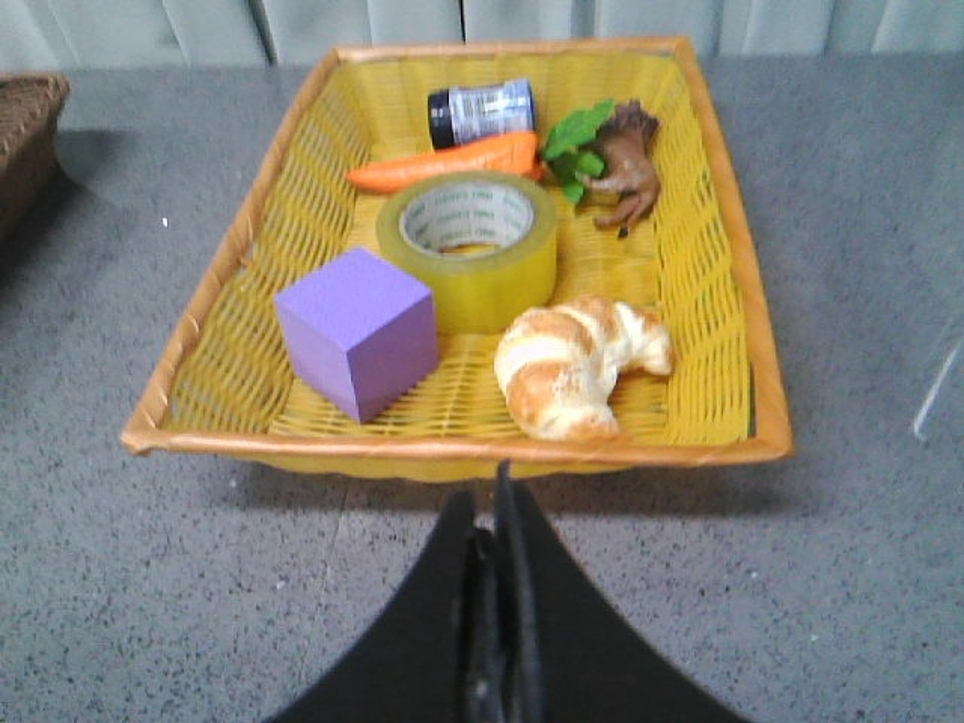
My fingers vs the purple block seen at x=356, y=320: how far apart, left to right (centimeters)? Use a full sentence.
The left-right offset of the purple block seen at x=356, y=320 with respect to the end effector is 6.4 centimeters to the left.
left or right to line up w/ the yellow basket seen at x=222, y=395? Use a full sentence.
To reach the yellow basket seen at x=222, y=395, the hand has to go left.
Say whether the arm needs to shift left or right to align with the carrot seen at x=509, y=151. Use a full sentence.
The carrot seen at x=509, y=151 is positioned to the gripper's right.
Along the gripper's pointing direction, would the carrot seen at x=509, y=151 lie beyond a 30 centimeters advance? (yes/no)
yes
